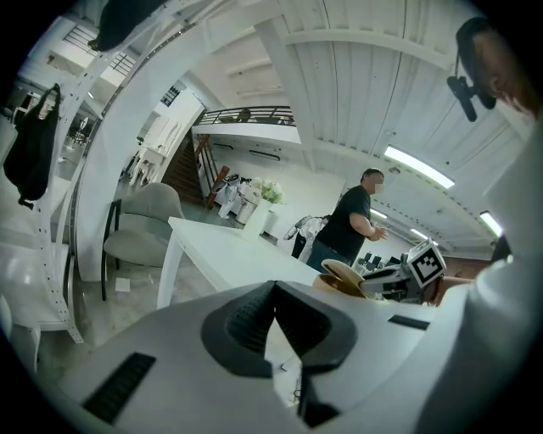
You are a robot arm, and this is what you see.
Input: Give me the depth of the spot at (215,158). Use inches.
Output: About 194.5 in
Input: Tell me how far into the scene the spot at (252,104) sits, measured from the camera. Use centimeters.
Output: About 384.5 cm
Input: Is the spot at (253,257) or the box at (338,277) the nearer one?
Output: The box at (338,277)
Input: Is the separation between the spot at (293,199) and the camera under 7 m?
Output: Yep
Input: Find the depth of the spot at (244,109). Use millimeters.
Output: About 3817 mm
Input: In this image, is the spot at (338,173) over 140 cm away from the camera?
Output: Yep
